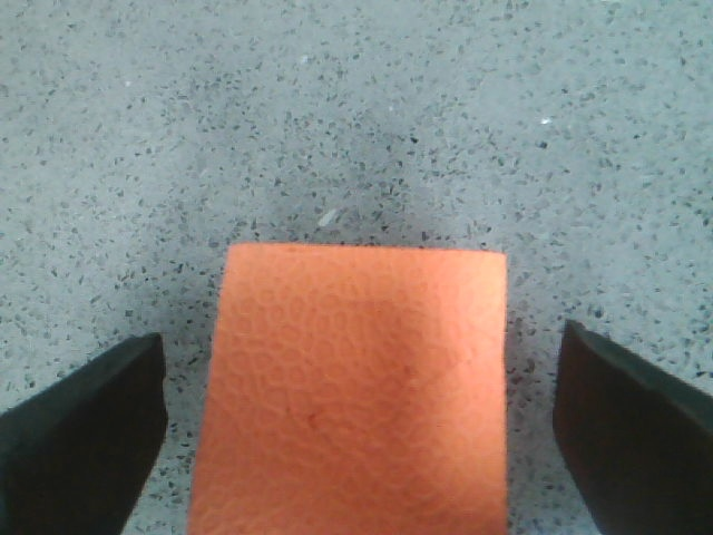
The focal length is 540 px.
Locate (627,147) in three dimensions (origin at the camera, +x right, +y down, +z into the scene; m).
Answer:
(0.085, -0.030, 0.173)

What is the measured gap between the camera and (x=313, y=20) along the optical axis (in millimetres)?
205

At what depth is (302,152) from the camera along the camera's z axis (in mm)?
191

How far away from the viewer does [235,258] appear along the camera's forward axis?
0.116 meters

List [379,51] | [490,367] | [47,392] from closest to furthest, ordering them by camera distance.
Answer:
[47,392], [490,367], [379,51]

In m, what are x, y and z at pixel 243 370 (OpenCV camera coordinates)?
(-0.023, 0.025, 0.109)

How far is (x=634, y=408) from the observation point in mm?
80

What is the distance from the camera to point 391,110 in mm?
190

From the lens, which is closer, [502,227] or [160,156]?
[502,227]

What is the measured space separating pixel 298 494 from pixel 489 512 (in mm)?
34

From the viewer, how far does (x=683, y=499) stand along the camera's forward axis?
0.070 meters

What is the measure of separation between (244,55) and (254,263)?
120 mm

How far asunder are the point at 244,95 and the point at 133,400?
5.55 inches

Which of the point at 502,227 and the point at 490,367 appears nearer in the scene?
the point at 490,367

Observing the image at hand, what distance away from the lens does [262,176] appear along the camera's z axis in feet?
0.625

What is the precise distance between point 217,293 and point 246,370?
0.077m

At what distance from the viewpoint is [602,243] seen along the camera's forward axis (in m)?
0.166

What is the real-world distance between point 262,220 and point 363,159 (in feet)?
0.132

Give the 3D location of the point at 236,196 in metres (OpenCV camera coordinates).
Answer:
(-0.042, -0.016, 0.190)

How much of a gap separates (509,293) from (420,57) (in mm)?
89

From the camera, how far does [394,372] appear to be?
4.10 inches

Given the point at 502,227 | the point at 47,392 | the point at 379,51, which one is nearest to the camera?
the point at 47,392

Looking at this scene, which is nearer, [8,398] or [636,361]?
[636,361]
